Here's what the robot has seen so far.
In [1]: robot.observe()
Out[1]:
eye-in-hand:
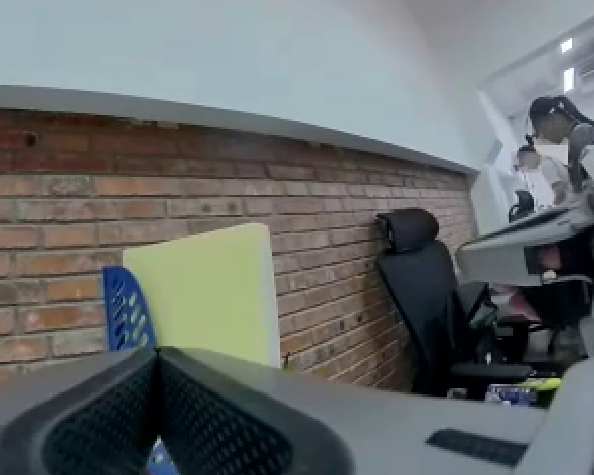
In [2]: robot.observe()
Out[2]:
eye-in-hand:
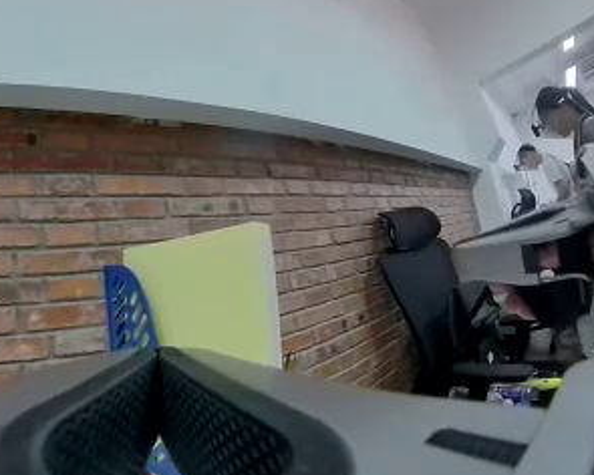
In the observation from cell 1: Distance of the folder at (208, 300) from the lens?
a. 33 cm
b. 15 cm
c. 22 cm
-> a
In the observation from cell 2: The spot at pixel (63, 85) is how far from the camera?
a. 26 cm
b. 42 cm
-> b
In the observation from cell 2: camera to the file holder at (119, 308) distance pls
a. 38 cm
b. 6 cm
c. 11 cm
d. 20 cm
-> a
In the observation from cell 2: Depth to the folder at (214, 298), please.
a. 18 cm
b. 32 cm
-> b
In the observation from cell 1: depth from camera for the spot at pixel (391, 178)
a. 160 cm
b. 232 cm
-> a
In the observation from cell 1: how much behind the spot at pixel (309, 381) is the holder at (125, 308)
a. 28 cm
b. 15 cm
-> a
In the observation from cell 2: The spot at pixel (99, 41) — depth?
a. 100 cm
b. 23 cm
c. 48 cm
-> c
